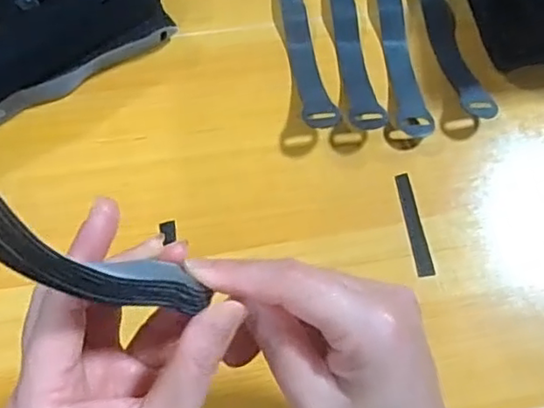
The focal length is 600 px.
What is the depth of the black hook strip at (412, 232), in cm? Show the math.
Edges: (401, 174), (427, 277)
Physical span ≈ 7.0 cm
Apparent span = √((427 − 401)² + (277 − 174)²) = 106 px
Depth = focal length × physical span ÷ apparent span = 600 × 7.0 ÷ 106 = 39.6 cm
